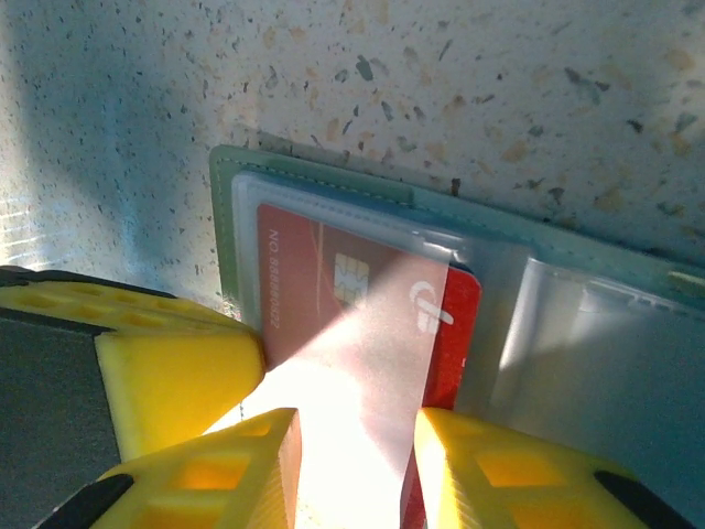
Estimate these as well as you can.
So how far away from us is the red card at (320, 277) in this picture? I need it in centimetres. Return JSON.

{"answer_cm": 10.1}

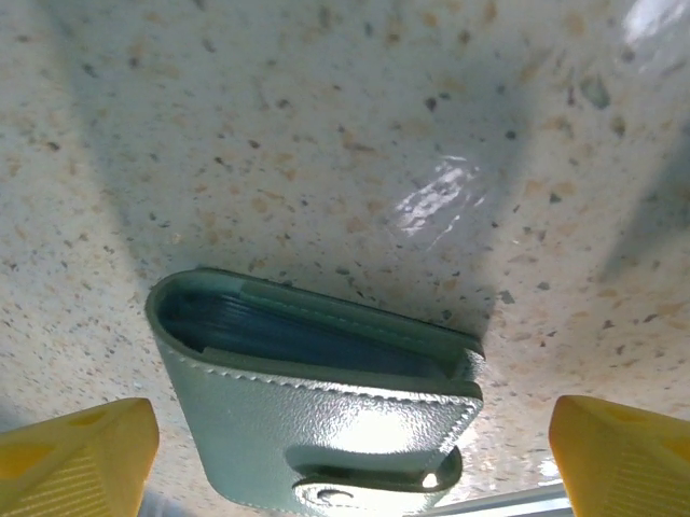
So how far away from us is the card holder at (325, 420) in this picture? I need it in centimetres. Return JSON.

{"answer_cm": 9.5}

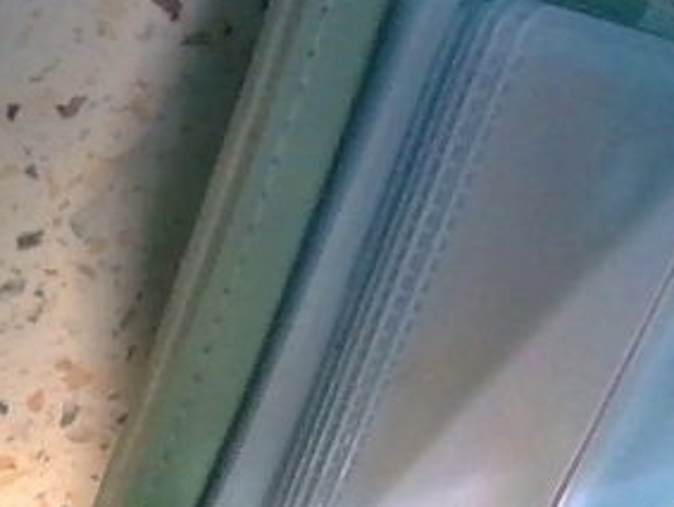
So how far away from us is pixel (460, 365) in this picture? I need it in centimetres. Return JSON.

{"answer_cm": 10.1}

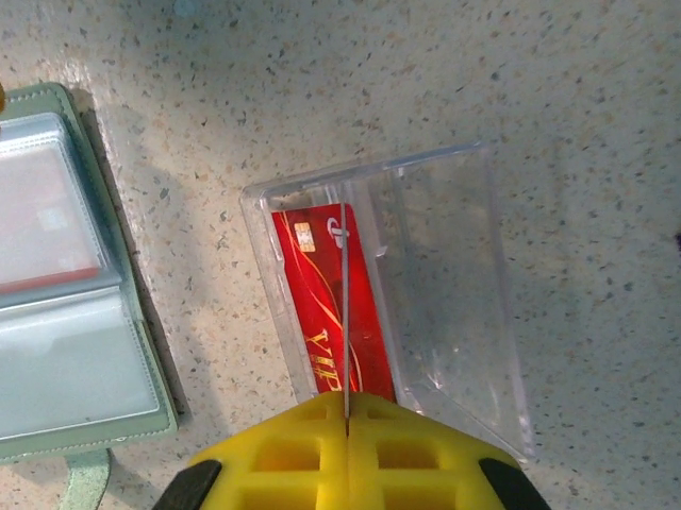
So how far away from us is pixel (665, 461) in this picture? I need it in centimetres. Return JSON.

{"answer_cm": 20.5}

